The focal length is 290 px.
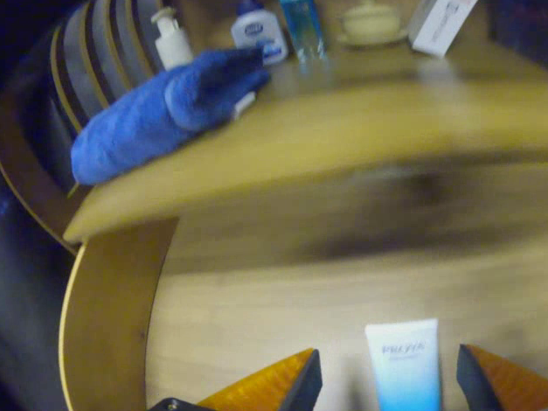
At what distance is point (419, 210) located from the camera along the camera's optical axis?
223 mm

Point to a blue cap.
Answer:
[249, 5]

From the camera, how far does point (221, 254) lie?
0.273 meters

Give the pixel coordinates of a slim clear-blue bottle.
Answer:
[301, 17]

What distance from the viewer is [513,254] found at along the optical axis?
0.158 m

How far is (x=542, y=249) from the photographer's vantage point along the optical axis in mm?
148

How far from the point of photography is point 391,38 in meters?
0.259

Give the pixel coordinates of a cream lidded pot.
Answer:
(371, 23)

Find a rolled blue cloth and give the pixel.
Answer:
[163,111]

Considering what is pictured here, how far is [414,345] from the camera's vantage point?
0.141 m

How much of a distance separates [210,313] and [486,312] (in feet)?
0.731

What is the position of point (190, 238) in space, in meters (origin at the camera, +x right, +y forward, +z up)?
(-0.094, 0.307, -0.036)

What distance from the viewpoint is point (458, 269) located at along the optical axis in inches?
6.76

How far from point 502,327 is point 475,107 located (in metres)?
0.171

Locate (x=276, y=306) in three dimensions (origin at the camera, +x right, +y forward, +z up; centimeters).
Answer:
(-0.2, 21.2, -8.8)

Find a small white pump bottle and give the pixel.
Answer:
(171, 38)

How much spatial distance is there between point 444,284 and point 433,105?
0.471ft

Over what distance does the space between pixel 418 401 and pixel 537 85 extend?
0.282 meters

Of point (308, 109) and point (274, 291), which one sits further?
point (274, 291)

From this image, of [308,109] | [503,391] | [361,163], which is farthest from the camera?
[308,109]

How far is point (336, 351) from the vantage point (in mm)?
171

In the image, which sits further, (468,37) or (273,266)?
(468,37)

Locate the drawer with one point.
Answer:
(112, 313)
